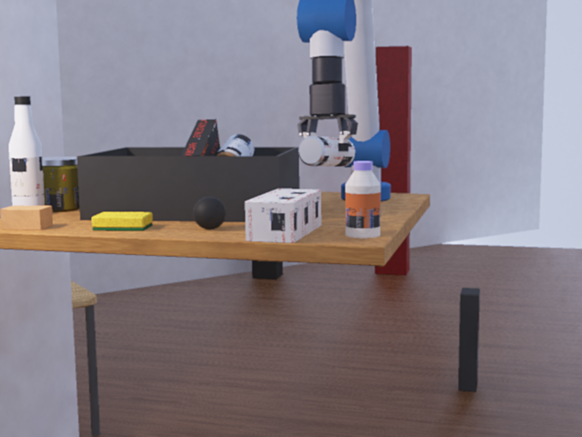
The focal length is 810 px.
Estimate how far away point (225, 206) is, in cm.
148.3
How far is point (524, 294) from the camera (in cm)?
439.9
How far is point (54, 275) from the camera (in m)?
2.08
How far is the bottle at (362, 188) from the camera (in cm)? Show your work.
Physical size ≈ 12.1 cm
Opposite edges: (362, 161), (362, 237)
Size in pixels = 237 − 161 = 76 px
Depth = focal length × physical size ÷ size in pixels = 810 × 12.1 ÷ 76 = 129.0 cm
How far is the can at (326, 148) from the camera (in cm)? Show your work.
Physical size ≈ 5.0 cm
Opposite edges: (325, 166), (327, 138)
Size in pixels = √((327 − 325)² + (166 − 138)²) = 28 px
Depth = focal length × physical size ÷ size in pixels = 810 × 5.0 ÷ 28 = 144.6 cm
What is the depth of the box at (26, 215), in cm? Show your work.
Physical size ≈ 4.1 cm
Opposite edges: (26, 206), (26, 229)
Size in pixels = 229 − 206 = 23 px
Depth = focal length × physical size ÷ size in pixels = 810 × 4.1 ÷ 23 = 144.4 cm
